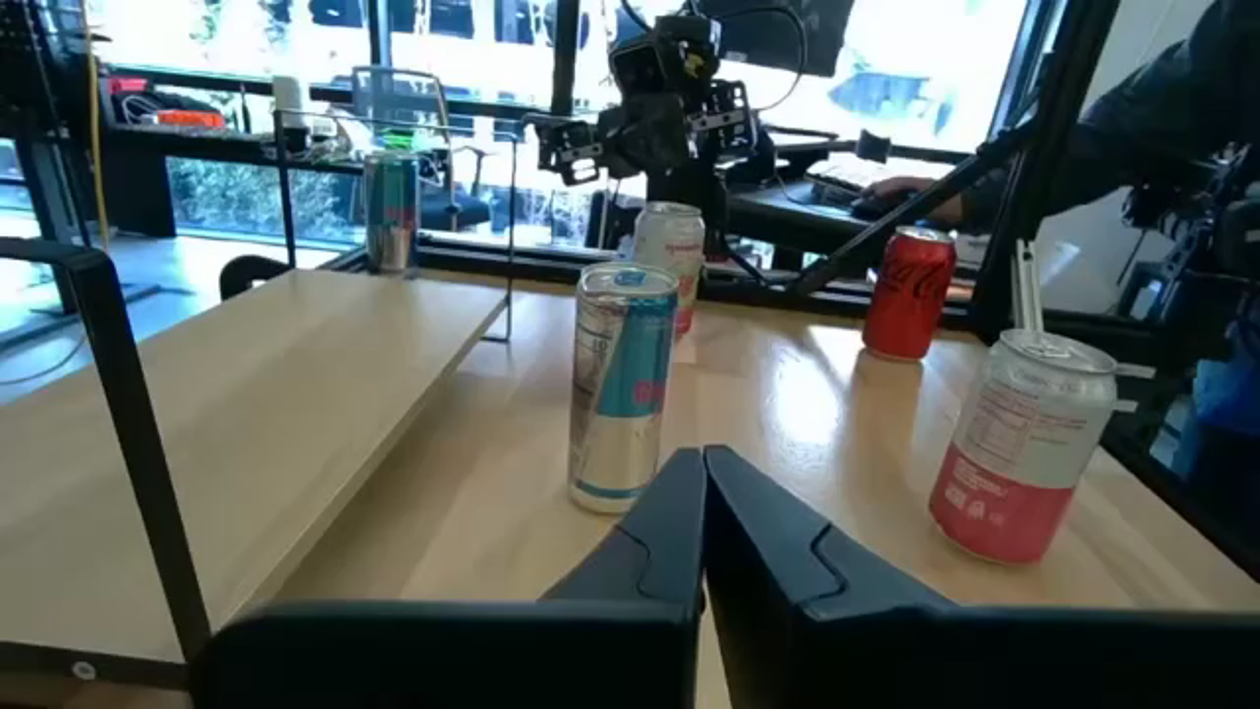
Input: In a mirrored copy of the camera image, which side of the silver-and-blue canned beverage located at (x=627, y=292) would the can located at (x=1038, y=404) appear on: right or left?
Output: left
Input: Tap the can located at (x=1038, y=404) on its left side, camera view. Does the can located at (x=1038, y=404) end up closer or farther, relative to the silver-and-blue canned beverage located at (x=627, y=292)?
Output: farther
